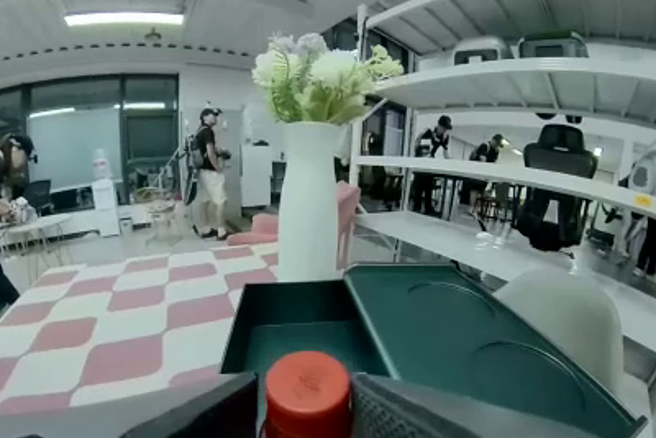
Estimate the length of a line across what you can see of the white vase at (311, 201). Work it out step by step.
True size ~ 7.8 cm
Endpoints: (281, 201), (335, 202)
Apparent size = sqrt((335 - 281)**2 + (202 - 201)**2) = 54 px
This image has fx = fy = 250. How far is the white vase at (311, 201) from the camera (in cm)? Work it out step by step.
Distance from the camera = focal length * true size / apparent size = 250 * 7.8 / 54 = 36.1 cm
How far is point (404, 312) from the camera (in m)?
0.201
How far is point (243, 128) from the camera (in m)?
4.027
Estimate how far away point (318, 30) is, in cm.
246.6
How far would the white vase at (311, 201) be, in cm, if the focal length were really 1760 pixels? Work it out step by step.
Distance from the camera = focal length * true size / apparent size = 1760 * 7.8 / 54 = 254.2 cm
